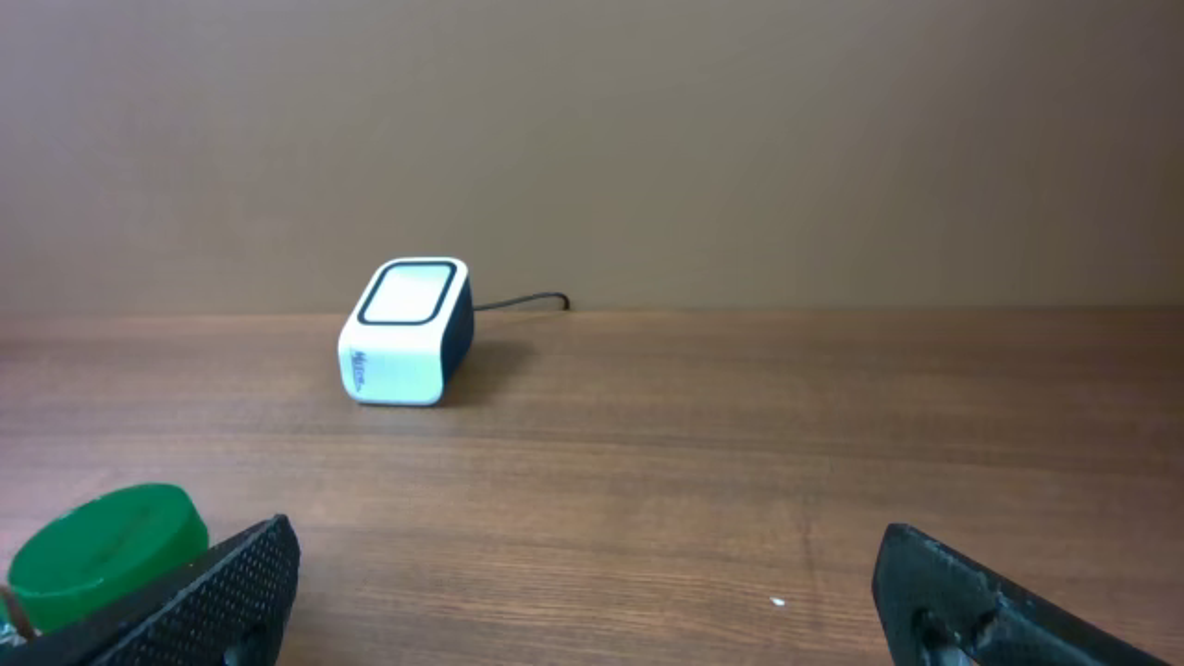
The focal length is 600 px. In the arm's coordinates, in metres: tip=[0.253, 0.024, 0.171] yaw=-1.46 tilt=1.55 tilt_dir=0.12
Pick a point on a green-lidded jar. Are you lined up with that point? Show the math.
Green-lidded jar: at (134, 533)
Going straight down, the gripper lands: below the picture
Gap right in the picture ≈ -0.201 m
Gap up in the picture ≈ 0.118 m
Picture right, in the arm's axes = (cos(yaw), sin(yaw)) = (cos(-1.46), sin(-1.46)) = (0.111, -0.994)
Picture up, in the arm's axes = (-sin(yaw), cos(yaw)) = (0.994, 0.111)
Move = gap right × picture right + gap up × picture up = -0.201 × (0.111, -0.994) + 0.118 × (0.994, 0.111) = (0.095, 0.213) m
Goal = tip + move = (0.253, 0.024) + (0.095, 0.213) = (0.348, 0.237) m
Distance to move = √(0.095² + 0.213²) = 0.233 m
Lined up (within 0.02 m)? 0.233 ≥ 0.02, so no
